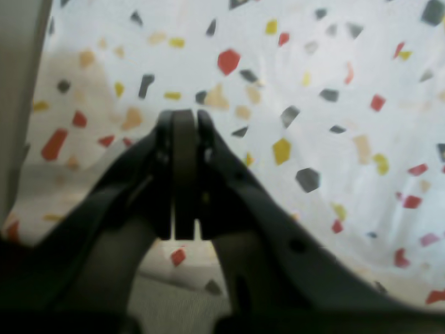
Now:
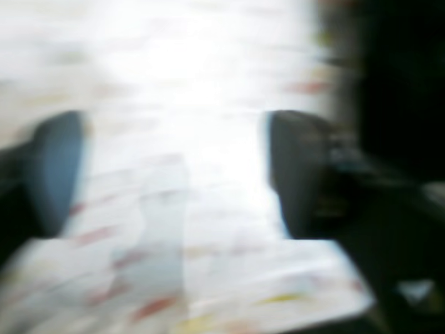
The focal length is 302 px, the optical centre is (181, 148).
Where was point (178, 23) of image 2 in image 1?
out of view
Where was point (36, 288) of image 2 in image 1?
[332, 224]
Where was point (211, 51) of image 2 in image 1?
out of view
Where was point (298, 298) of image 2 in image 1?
out of view
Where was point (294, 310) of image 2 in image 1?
out of view
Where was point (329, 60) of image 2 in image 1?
out of view
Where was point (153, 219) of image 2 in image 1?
out of view
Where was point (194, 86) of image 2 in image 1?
out of view
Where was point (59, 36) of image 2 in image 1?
out of view
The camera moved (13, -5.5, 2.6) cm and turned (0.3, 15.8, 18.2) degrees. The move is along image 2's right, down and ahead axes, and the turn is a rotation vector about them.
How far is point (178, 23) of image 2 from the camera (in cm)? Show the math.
In image 1: out of view, so can't triangulate
Estimated depth ≈ 17.8 cm
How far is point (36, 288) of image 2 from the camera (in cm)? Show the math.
In image 1: (332, 224)
Lens distortion: small
Corrected for the turn = (332, 224) rotated by (-0.3, -15.8, -18.2) degrees = (254, 184)
Shift in x = 254 − 36 = 218 px
Pixels from centre = 254 − 181 = 73 px
Depth = (focal length × move right − pixels from centre × move ahead) ÷ shift = (302 × 13 − 73 × 2.6) ÷ 218 = (3926 − 189.8) ÷ 218 = 3736.2 ÷ 218 = 17.1 cm
